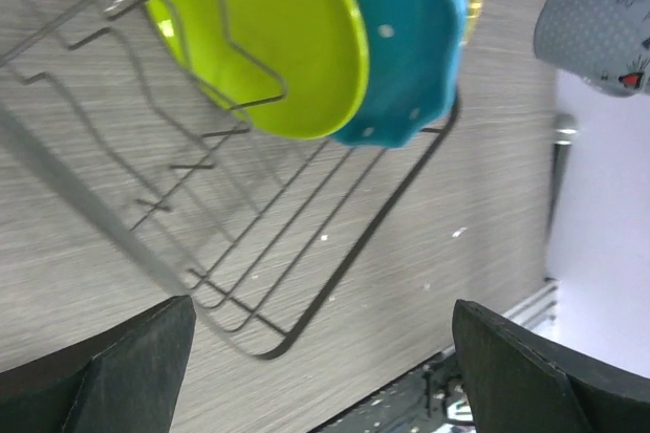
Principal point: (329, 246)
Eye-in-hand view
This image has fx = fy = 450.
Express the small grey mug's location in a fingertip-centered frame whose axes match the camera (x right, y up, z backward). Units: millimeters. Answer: (179, 151, -133)
